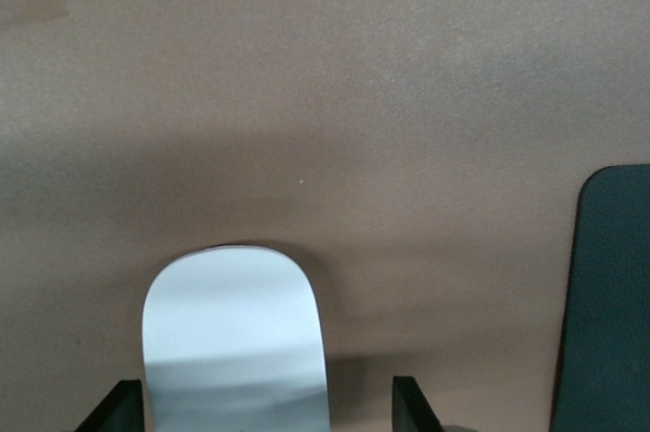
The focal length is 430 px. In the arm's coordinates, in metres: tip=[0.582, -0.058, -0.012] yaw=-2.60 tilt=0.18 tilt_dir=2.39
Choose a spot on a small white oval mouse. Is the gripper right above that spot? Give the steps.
Small white oval mouse: at (239, 365)
Spot straight below the gripper: (269, 387)
Gap right in the image ~ -0.009 m
Gap up in the image ~ 0.022 m
Image right, in the arm's axes = (cos(yaw), sin(yaw)) = (cos(-2.60), sin(-2.60)) = (-0.857, -0.516)
Image up, in the arm's axes = (-sin(yaw), cos(yaw)) = (0.516, -0.857)
Move = gap right * image right + gap up * image up = -0.009 * (-0.857, -0.516) + 0.022 * (0.516, -0.857) = (0.019, -0.014) m
Goal = tip + move = (0.582, -0.058) + (0.019, -0.014) = (0.601, -0.072) m
Distance to move = sqrt(0.019**2 + (-0.014)**2) = 0.024 m
Lined up (within 0.02 m)? 0.024 >= 0.02, so no
